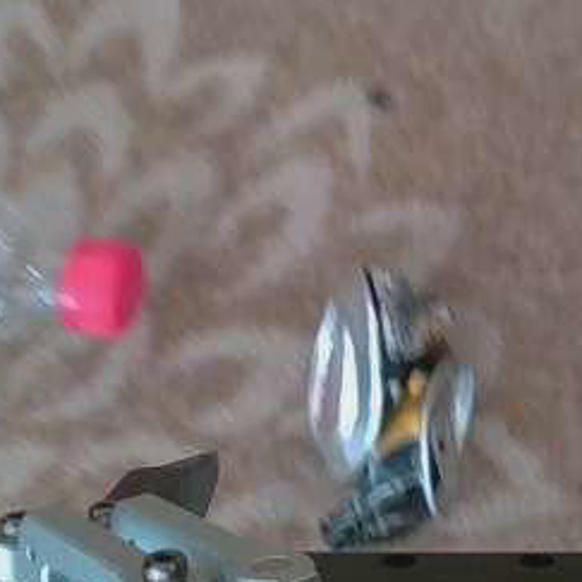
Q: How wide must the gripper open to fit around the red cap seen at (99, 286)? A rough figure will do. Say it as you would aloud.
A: one inch
